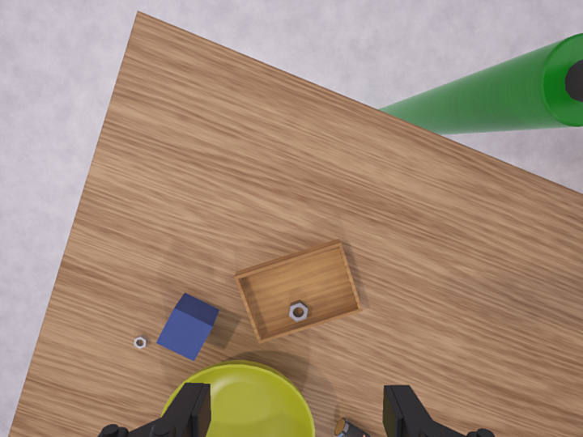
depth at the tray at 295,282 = 17.8 in.
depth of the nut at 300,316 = 17.8 in.
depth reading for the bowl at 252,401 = 18.8 in.
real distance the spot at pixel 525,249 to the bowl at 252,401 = 14.0 in.
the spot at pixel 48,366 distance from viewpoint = 18.5 in.
